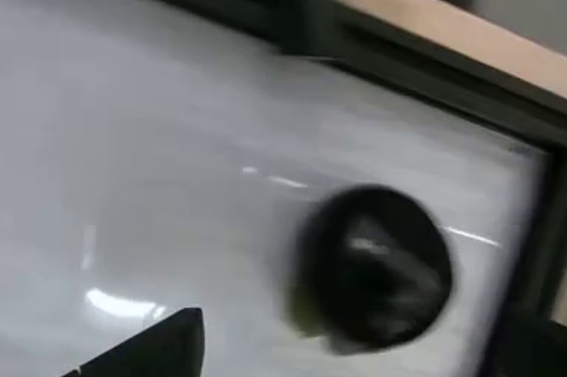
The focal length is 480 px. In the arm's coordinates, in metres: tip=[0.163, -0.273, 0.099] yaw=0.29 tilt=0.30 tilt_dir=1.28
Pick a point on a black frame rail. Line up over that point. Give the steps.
Black frame rail: at (541, 284)
Where the gripper would land: (311, 278)
Gap right in the picture ≈ 0.115 m
Gap up in the picture ≈ -0.010 m
Picture right, in the arm's axes = (cos(yaw), sin(yaw)) = (cos(0.29), sin(0.29)) = (0.958, 0.286)
Picture up, in the arm's axes = (-sin(yaw), cos(yaw)) = (-0.286, 0.958)
Move = gap right · picture right + gap up · picture up = 0.115 · (0.958, 0.286) + (-0.010) · (-0.286, 0.958) = (0.113, 0.023) m
Goal = tip + move = (0.163, -0.273) + (0.113, 0.023) = (0.276, -0.250) m
Distance to move = √(0.113² + 0.023²) = 0.115 m
Lined up to begin with (within 0.02 m)? 0.115 ≥ 0.02, so no
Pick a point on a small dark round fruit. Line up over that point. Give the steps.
Small dark round fruit: at (374, 270)
Where the gripper would land: (311, 278)
Gap right in the picture ≈ 0.022 m
Gap up in the picture ≈ 0.004 m
Picture right, in the arm's axes = (cos(yaw), sin(yaw)) = (cos(0.29), sin(0.29)) = (0.958, 0.286)
Picture up, in the arm's axes = (-sin(yaw), cos(yaw)) = (-0.286, 0.958)
Move = gap right · picture right + gap up · picture up = 0.022 · (0.958, 0.286) + 0.004 · (-0.286, 0.958) = (0.020, 0.010) m
Goal = tip + move = (0.163, -0.273) + (0.020, 0.010) = (0.183, -0.263) m
Distance to move = √(0.020² + 0.010²) = 0.022 m
Lined up to begin with (within 0.02 m)? 0.022 ≥ 0.02, so no
